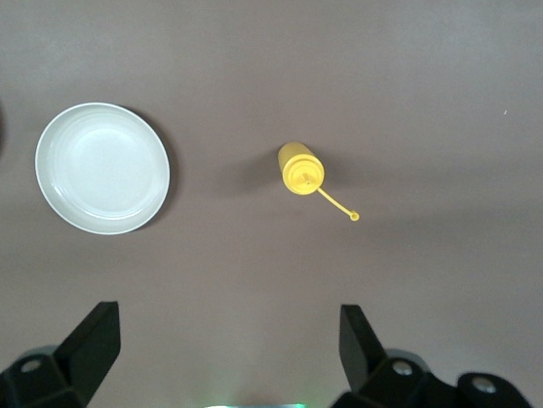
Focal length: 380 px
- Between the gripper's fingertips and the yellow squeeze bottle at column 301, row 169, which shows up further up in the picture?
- The yellow squeeze bottle at column 301, row 169.
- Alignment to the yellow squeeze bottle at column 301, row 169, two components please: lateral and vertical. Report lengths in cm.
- 6 centimeters to the right; 4 centimeters up.
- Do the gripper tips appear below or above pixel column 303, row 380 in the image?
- Above.
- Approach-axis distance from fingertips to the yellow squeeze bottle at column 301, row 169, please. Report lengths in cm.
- 27 centimeters.
